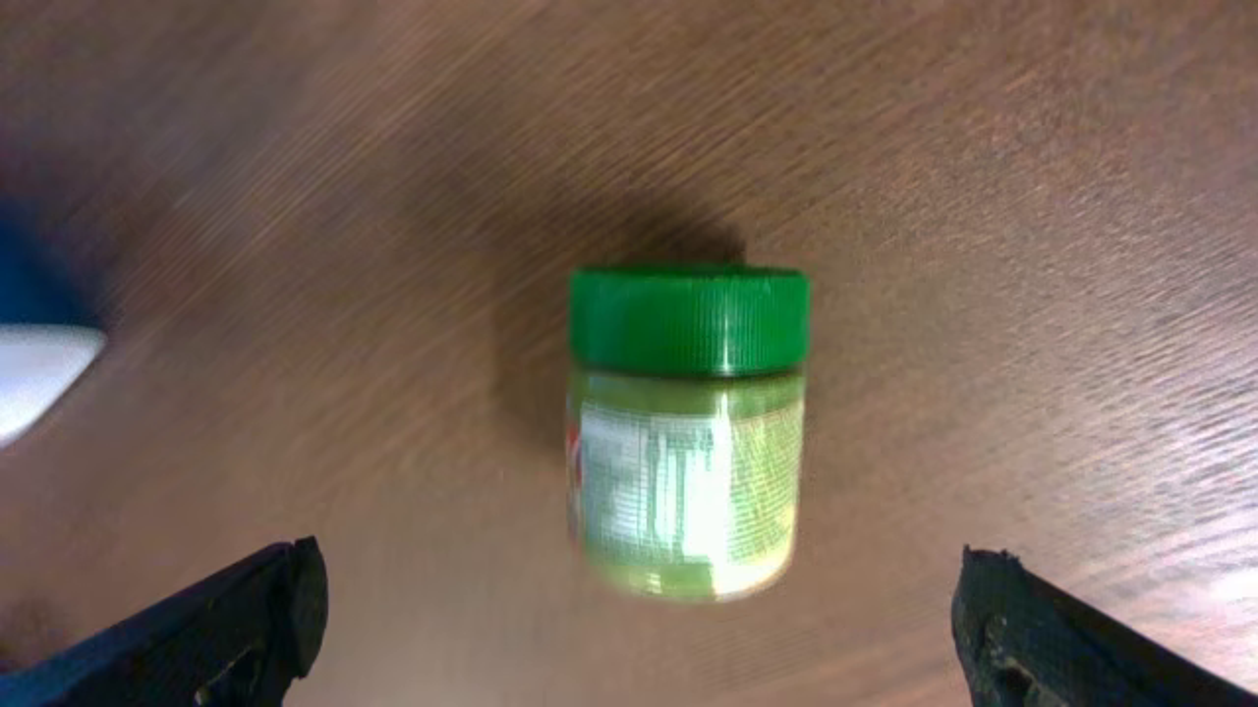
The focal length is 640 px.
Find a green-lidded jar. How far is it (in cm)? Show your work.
Position in the image: (688, 332)
Edges: (684, 599), (689, 268)
Span in pixels = √((689 − 684)² + (599 − 268)²) = 331 px
True span ≈ 8.2 cm
Depth = focal length × true span ÷ span in pixels = 640 × 8.2 ÷ 331 = 15.9 cm
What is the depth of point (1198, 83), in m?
0.173
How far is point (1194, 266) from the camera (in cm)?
18.0
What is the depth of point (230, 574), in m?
0.080
